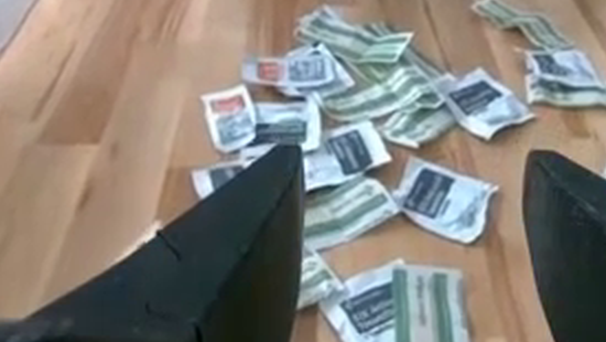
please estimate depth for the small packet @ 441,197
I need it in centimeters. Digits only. 40.4
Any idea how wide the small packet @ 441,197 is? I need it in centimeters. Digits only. 5.0
